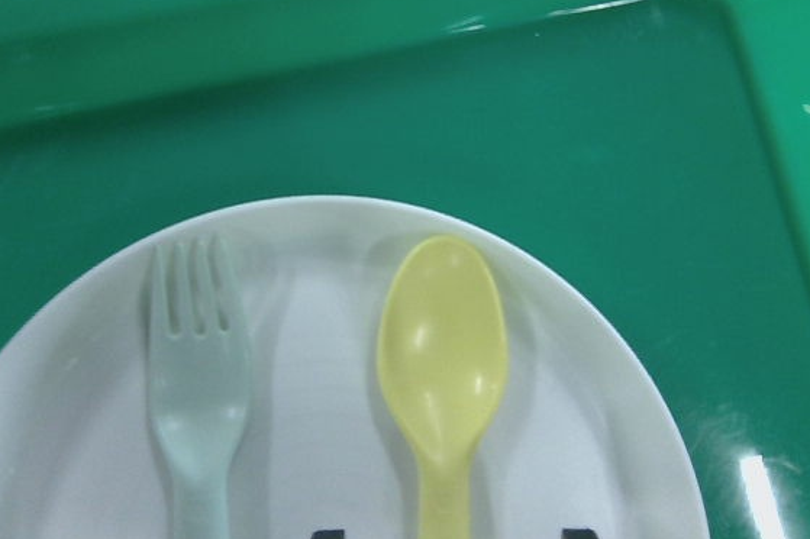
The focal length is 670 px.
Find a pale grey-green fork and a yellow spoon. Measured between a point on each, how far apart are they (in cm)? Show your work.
Pale grey-green fork: pixel (199, 415), depth ≈ 16.8 cm
Yellow spoon: pixel (444, 349), depth ≈ 17.1 cm
Offset in the image plane ≈ 6.3 cm
Depth offset = 17.1 − 16.8 = 0.3 cm
Distance = √(offset in the image plane² + depth offset²) = √(6.3² + 0.3²) = 6.3 cm
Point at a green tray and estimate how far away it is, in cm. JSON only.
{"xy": [523, 67], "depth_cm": 19.9}
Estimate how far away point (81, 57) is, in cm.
17.0
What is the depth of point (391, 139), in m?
0.194
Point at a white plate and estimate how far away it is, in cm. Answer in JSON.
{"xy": [87, 429], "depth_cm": 17.1}
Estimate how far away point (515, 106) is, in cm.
19.8
